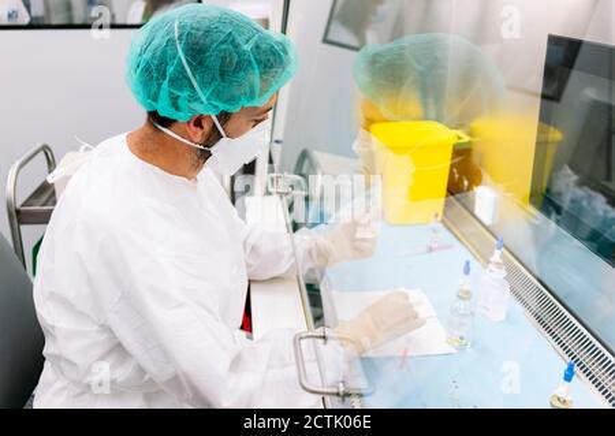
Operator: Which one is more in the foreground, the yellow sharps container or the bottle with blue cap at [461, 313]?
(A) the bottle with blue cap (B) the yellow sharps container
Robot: A
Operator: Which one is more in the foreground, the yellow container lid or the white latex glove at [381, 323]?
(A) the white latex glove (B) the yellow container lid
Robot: A
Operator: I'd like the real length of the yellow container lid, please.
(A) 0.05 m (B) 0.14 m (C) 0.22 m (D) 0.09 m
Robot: C
